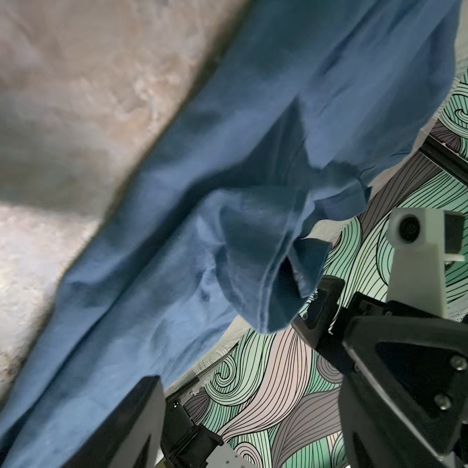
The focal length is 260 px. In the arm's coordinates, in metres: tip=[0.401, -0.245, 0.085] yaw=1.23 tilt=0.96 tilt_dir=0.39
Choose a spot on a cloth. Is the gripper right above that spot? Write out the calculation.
Cloth: pixel (327, 86)
Where the gripper would land: (162, 272)
Offset right in the picture ≈ 0.095 m
Offset up in the picture ≈ 0.034 m
Picture right, in the arm's axes = (cos(yaw), sin(yaw)) = (cos(1.23), sin(1.23)) = (0.334, 0.942)
Picture up, in the arm's axes = (-sin(yaw), cos(yaw)) = (-0.942, 0.334)
Move = offset right × picture right + offset up × picture up = 0.095 × (0.334, 0.942) + 0.034 × (-0.942, 0.334) = (0.000, 0.101) m
Goal = tip + move = (0.401, -0.245) + (0.000, 0.101) = (0.401, -0.144) m
Distance to move = √(0.000² + 0.101²) = 0.101 m
Lined up (within 0.02 m)? 0.101 ≥ 0.02, so no
